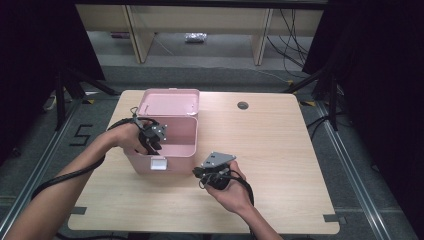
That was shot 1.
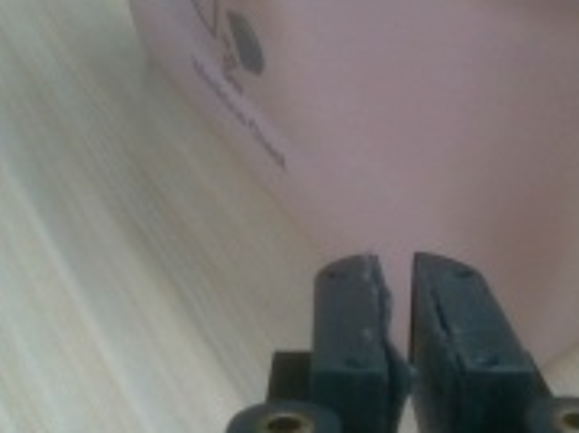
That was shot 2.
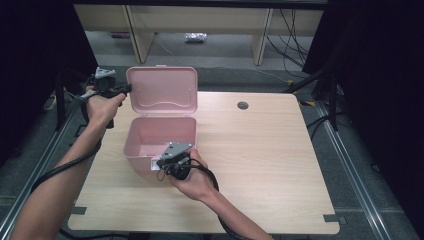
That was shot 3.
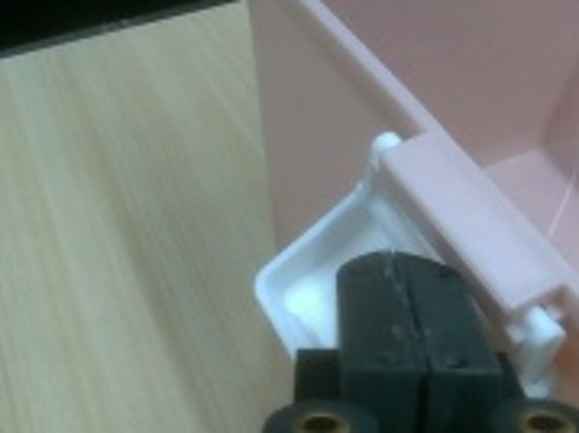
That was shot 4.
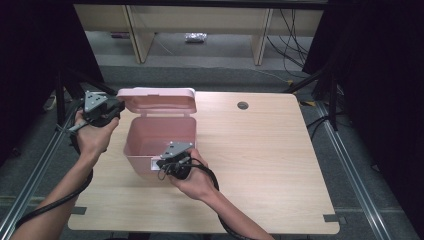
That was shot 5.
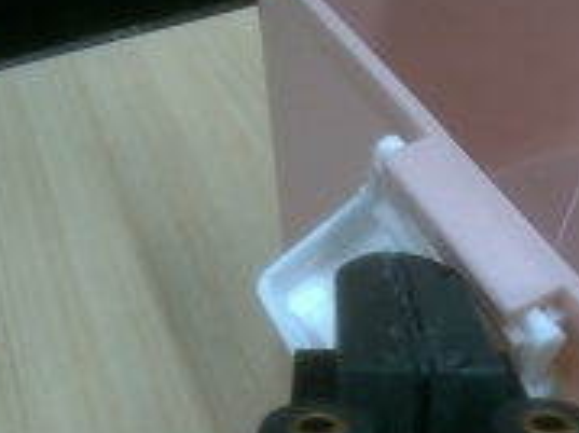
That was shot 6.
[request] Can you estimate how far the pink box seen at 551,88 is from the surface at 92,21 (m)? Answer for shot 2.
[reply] 0.250 m
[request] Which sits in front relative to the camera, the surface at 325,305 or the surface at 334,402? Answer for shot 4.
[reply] the surface at 334,402
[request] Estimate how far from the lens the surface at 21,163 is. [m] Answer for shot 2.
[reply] 0.258 m
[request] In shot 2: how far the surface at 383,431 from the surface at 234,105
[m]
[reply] 0.154 m
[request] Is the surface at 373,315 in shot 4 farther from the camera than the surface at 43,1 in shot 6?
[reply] no
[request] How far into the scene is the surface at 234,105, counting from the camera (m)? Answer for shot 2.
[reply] 0.213 m
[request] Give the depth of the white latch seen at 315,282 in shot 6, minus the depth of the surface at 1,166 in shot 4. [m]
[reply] -0.187 m
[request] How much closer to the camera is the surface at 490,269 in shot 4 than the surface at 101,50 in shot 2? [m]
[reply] 0.212 m
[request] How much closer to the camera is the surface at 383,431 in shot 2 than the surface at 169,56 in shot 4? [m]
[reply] 0.260 m
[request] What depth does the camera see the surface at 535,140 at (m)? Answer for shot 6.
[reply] 0.272 m
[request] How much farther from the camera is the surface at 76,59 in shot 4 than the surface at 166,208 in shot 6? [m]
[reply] 0.059 m
